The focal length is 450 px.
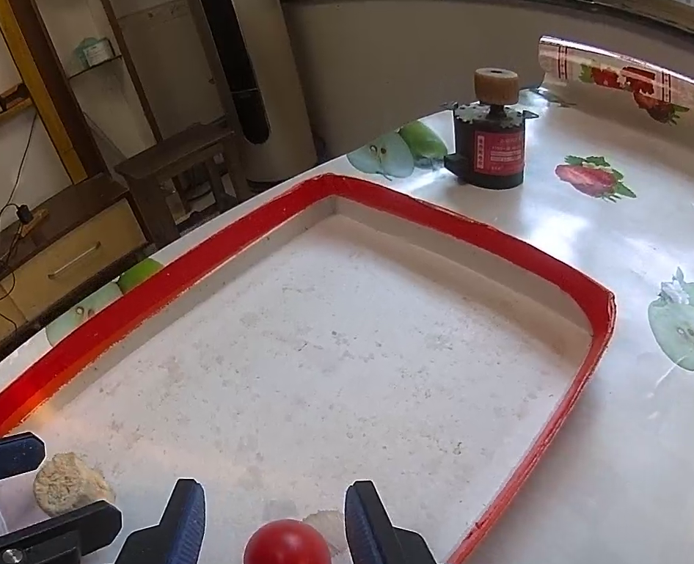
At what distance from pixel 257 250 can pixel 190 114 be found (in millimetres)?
1936

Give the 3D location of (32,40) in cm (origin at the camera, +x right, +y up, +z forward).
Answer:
(-114.7, 105.4, 129.1)

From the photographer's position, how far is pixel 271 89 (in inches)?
69.93

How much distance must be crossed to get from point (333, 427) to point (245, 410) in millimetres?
42

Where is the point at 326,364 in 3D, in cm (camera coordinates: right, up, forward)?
(-0.9, -3.9, 21.1)

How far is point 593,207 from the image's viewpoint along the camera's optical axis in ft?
1.020

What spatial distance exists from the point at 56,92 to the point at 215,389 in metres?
1.871

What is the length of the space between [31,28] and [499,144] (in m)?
1.862

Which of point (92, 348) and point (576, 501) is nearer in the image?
point (576, 501)

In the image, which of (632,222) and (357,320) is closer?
(357,320)

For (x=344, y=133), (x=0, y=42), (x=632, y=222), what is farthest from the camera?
(x=344, y=133)

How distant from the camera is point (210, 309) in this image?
0.251 metres

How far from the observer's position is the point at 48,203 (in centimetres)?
164.8

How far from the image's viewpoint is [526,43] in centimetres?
120.4

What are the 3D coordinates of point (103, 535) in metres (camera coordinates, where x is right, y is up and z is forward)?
(-0.083, -0.086, 0.121)

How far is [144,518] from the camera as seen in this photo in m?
0.154

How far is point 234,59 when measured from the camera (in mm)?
1648

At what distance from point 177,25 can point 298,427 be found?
82.86 inches

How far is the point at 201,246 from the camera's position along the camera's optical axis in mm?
251

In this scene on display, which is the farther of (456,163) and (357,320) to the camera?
(456,163)

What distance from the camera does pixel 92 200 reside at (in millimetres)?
1544

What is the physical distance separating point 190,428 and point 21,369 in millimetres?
134

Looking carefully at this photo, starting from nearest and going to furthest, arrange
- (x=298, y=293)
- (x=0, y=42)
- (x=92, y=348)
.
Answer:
(x=92, y=348) → (x=298, y=293) → (x=0, y=42)
